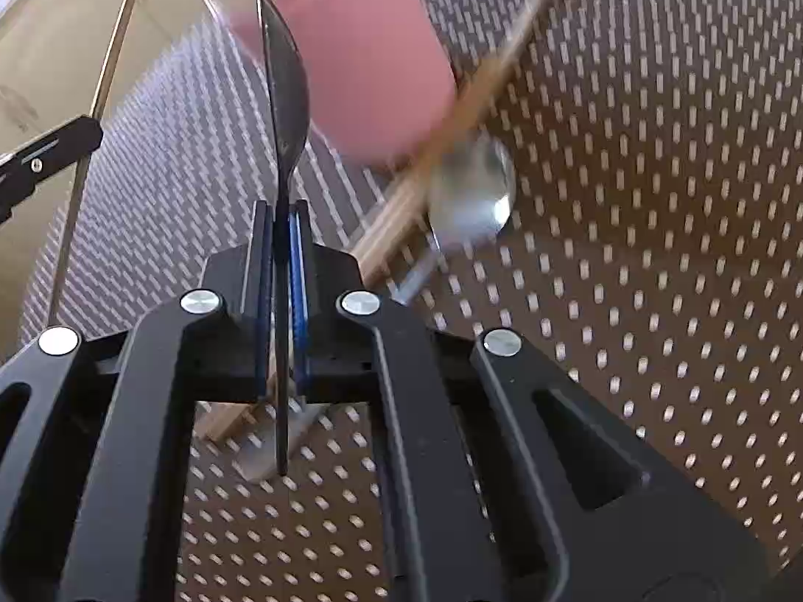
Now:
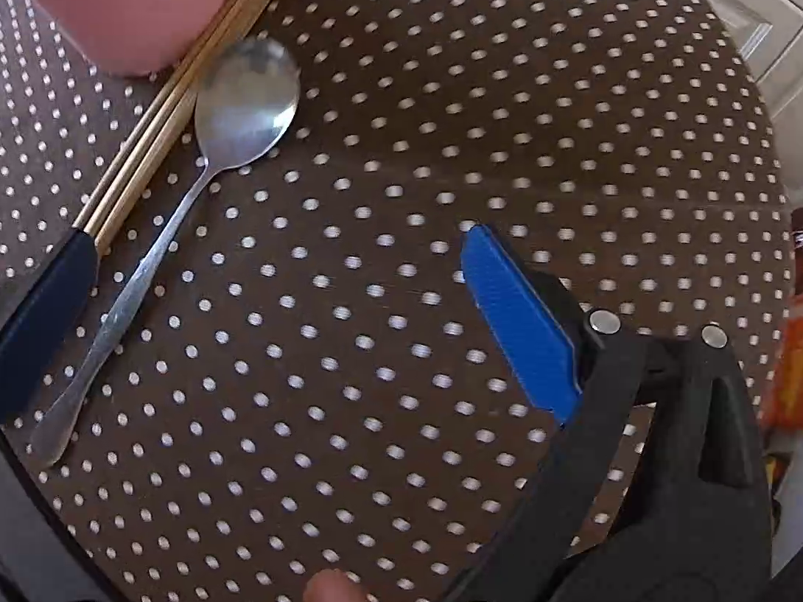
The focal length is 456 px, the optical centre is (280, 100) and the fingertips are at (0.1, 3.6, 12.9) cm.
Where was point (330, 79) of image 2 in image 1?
[541, 176]
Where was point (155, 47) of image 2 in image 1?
[396, 143]
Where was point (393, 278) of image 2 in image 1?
[579, 346]
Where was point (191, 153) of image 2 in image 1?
[425, 235]
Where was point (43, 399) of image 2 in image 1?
[260, 425]
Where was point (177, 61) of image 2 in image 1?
[411, 151]
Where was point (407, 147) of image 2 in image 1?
[598, 229]
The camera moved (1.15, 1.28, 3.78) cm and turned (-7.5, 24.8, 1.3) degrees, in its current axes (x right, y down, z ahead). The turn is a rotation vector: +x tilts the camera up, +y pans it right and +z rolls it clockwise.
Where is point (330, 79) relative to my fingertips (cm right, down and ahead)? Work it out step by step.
In image 1: (541, 176)
Lens distortion: too large to triangulate
Depth by eye ≈ 17.1 cm
Right of the camera = (x - centre x) * depth / focal length = (330 - 280) * 17.1 / 456 = 1.9 cm
Down from the camera = (y - centre y) * depth / focal length = (79 - 100) * 17.1 / 456 = -0.8 cm
From the fingertips = (right, down, depth) - fingertips = (1.9, -0.8, 17.1) - (0.1, 3.6, 12.9) = (1.8, -4.4, 4.2) cm
If I closed now, would that point be between the fingertips? no
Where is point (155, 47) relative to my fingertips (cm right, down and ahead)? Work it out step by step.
In image 1: (396, 143)
Lens distortion: too large to triangulate
Depth by eye ≈ 18.0 cm
Right of the camera ≈ -5.1 cm
Down from the camera ≈ -2.2 cm
From the fingertips = (right, down, depth) - fingertips = (-5.1, -2.2, 18.0) - (0.1, 3.6, 12.9) = (-5.2, -5.8, 5.1) cm
If I closed now, would that point be between the fingertips? no
